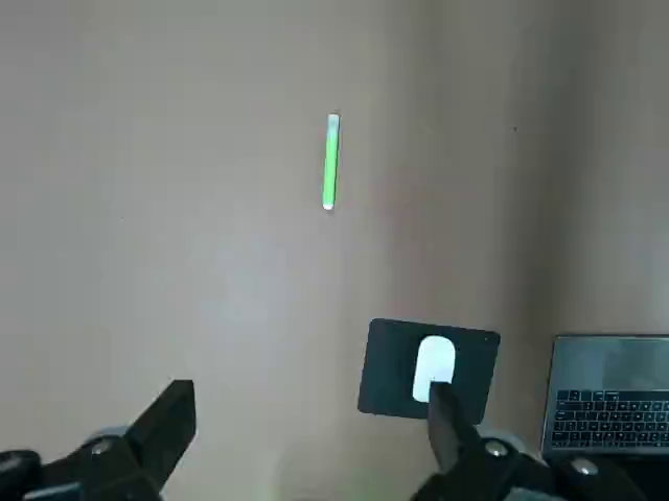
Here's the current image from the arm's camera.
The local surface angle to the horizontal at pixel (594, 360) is 0°.
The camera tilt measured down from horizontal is 80°.
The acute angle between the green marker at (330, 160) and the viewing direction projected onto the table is 4°.
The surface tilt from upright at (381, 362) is 90°.
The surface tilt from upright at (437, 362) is 90°.
